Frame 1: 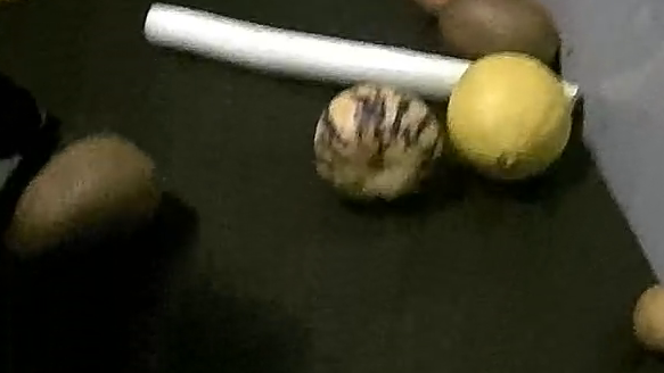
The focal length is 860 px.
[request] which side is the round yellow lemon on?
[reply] right
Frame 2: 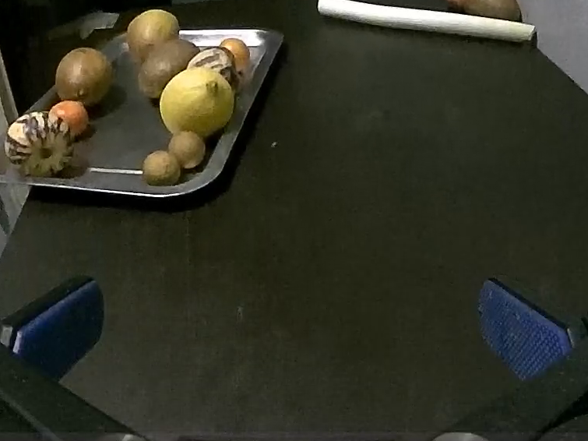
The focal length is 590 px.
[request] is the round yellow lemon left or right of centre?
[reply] left
